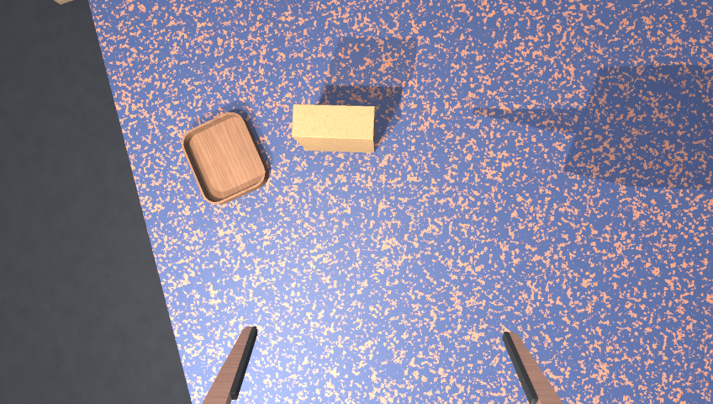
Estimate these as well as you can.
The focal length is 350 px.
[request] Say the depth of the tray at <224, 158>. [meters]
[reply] 0.498 m
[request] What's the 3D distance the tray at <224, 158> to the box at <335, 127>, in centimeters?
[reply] 19.2 cm
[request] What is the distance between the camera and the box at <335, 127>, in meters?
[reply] 0.398 m
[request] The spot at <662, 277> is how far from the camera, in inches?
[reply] 18.2 in
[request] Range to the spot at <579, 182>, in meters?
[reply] 0.471 m
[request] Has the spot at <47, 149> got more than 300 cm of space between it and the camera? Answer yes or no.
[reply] No
